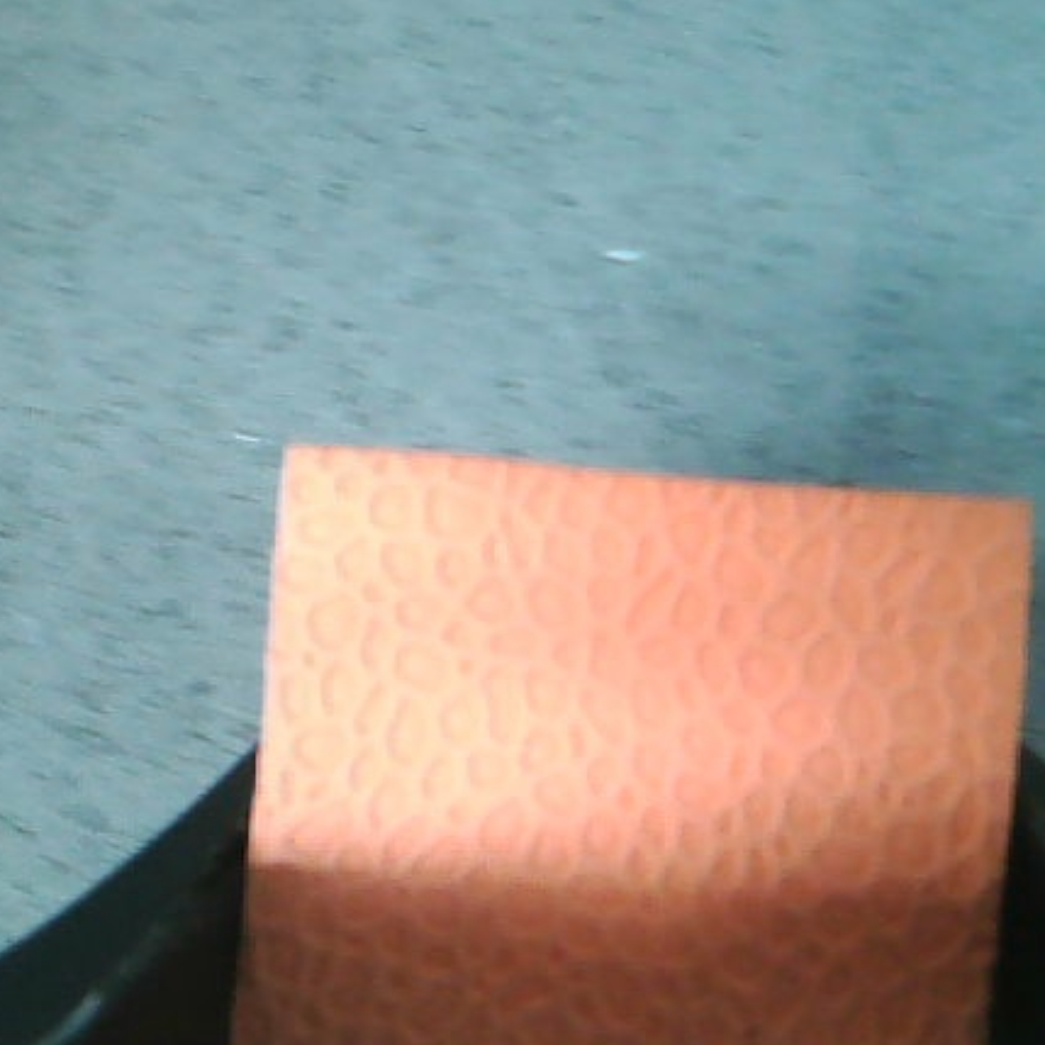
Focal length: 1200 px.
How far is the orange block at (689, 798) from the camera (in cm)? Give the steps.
Physical span ≈ 5.5 cm
Endpoints: (260, 764), (1010, 825)
Span in the image = √((1010 − 260)² + (825 − 764)²) = 752 px
Depth = focal length × physical span / span in the image = 1200 × 5.5 / 752 = 8.8 cm
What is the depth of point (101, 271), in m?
0.270
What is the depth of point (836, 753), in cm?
8.8
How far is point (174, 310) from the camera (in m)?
0.265
